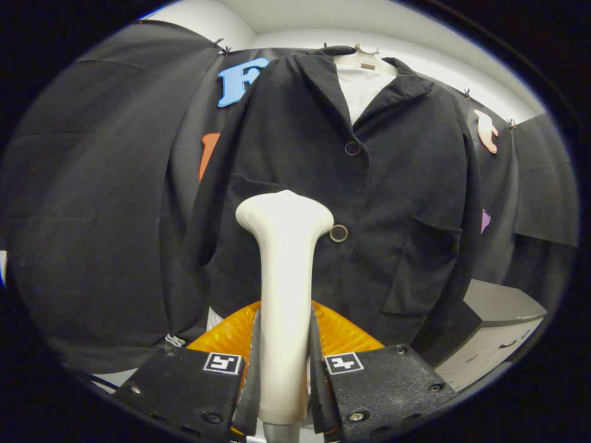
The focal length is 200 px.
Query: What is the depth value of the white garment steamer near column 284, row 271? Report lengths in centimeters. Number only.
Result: 12.4
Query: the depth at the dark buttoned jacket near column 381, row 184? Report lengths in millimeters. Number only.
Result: 227
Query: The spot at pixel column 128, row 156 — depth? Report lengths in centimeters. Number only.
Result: 48.7
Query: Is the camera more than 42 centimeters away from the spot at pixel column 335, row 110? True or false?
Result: False.
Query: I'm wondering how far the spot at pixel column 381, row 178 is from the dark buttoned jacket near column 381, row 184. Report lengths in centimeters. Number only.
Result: 0.9
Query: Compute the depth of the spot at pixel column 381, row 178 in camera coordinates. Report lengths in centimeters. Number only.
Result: 22.7
